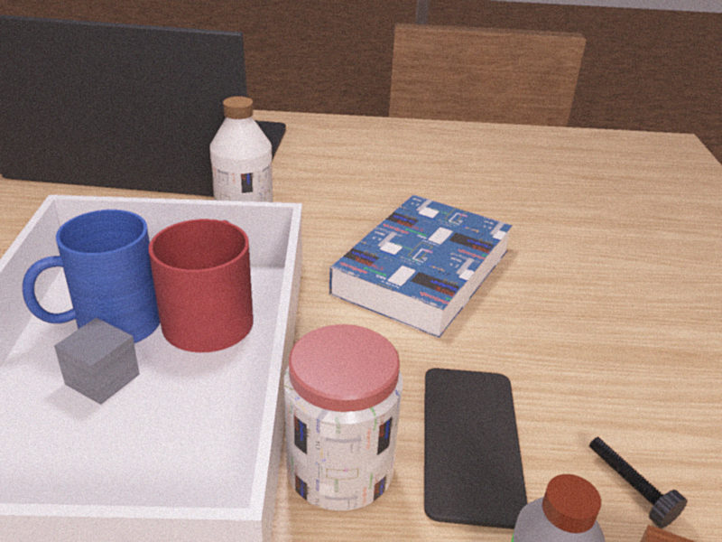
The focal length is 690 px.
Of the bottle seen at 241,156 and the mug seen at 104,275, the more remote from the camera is the bottle.
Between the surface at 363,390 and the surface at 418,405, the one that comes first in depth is the surface at 363,390.
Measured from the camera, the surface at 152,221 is 72 cm away.
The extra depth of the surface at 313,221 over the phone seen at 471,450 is 29 cm.
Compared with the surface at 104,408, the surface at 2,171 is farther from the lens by 31 cm.
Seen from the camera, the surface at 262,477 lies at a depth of 44 cm.
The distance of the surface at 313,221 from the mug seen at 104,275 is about 30 cm.
